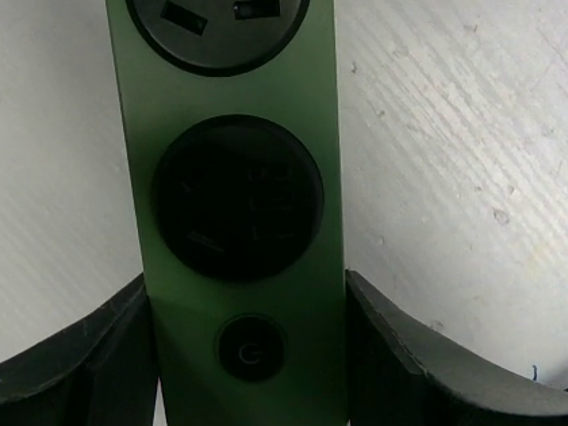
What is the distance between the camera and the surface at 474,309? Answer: around 15.2cm
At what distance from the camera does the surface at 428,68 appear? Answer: around 14.3cm
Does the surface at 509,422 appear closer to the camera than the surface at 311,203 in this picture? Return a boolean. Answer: true
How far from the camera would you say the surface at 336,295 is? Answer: around 12.5cm
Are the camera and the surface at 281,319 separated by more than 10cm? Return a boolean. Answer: true
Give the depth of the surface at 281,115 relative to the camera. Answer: around 11.3cm
